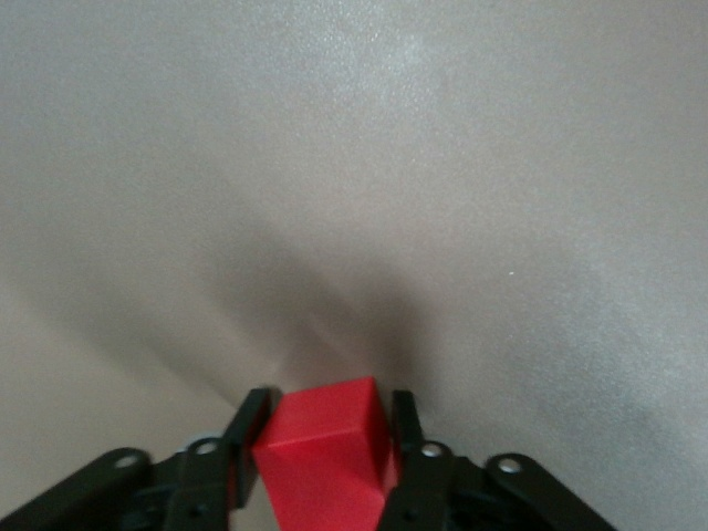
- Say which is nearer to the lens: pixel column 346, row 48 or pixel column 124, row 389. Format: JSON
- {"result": "pixel column 346, row 48"}
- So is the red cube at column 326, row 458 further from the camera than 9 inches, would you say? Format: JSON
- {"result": false}
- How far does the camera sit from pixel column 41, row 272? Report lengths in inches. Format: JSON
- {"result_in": 6.0}
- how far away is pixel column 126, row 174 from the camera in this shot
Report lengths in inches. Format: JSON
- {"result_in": 5.6}
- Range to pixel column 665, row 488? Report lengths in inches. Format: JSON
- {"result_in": 5.5}
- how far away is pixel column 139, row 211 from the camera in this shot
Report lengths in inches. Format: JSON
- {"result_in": 5.6}
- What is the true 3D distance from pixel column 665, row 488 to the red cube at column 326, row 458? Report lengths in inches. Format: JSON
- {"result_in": 4.4}
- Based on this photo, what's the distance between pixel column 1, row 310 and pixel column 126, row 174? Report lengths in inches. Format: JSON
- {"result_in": 2.9}
